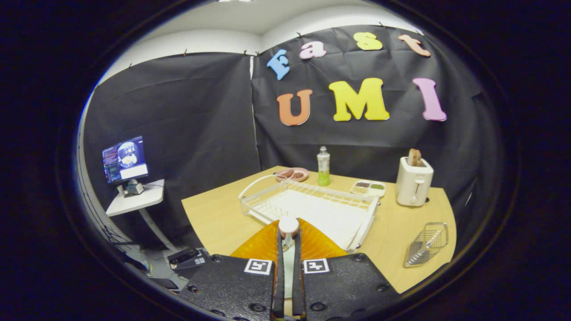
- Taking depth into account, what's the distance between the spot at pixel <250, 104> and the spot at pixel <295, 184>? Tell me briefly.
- My estimate is 913 millimeters.
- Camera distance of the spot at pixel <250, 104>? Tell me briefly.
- Approximately 1087 millimeters.
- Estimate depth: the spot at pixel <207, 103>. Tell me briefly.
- 813 millimeters.
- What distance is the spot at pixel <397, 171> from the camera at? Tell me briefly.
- 635 millimeters from the camera.
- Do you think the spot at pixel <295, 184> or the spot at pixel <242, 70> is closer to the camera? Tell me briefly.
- The spot at pixel <295, 184> is nearer.
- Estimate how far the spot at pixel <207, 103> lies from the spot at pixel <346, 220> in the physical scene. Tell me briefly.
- Around 1116 millimeters.
